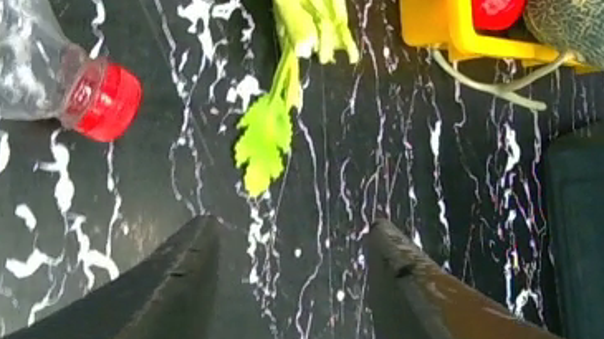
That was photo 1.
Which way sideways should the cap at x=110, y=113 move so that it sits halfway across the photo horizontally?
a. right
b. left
a. right
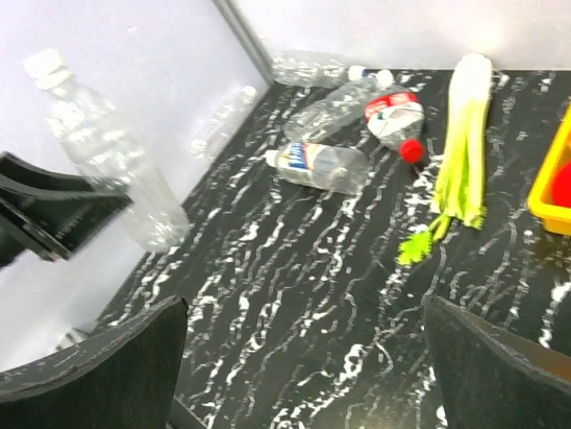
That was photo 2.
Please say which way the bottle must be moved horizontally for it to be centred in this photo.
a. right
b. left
a. right
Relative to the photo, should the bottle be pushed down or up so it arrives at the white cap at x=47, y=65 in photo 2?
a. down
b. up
b. up
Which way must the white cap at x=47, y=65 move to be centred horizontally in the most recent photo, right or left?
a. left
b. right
b. right
